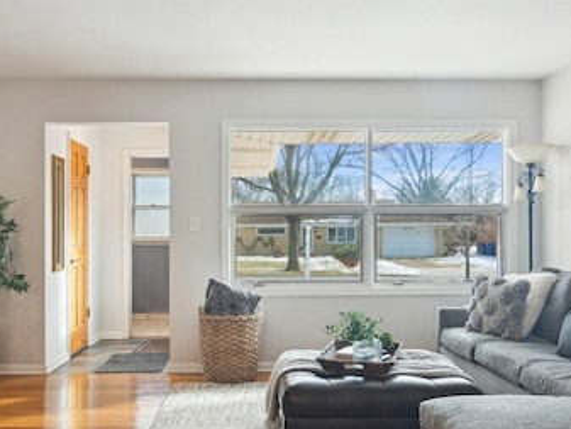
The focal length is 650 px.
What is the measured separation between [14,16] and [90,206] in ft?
10.4

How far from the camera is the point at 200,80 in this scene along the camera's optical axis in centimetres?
537

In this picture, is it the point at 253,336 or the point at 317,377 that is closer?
the point at 317,377

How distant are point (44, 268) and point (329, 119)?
2.63 metres

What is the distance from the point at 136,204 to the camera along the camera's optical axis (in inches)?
315

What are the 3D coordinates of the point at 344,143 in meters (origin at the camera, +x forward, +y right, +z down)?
(5.52, 0.50, -0.59)

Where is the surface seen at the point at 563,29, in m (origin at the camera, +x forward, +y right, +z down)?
(4.20, 1.74, -1.16)

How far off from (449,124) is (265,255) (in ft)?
6.18

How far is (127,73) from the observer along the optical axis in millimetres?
5139

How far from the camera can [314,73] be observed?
17.1 feet

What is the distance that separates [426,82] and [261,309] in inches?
91.3

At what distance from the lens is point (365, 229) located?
549 cm

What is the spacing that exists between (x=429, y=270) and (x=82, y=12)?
3.36 meters

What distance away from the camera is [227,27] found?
13.4 ft

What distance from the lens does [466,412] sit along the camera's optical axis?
88.3 inches

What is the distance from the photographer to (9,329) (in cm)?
522

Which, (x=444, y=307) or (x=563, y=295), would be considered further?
(x=444, y=307)

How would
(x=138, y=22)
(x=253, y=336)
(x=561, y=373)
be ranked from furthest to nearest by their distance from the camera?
(x=253, y=336), (x=138, y=22), (x=561, y=373)

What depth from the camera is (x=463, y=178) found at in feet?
18.2

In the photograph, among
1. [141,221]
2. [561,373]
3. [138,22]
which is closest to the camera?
[561,373]

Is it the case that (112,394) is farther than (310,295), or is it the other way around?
(310,295)

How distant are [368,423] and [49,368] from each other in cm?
330

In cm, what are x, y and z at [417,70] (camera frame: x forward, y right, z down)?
(513, 102, -111)
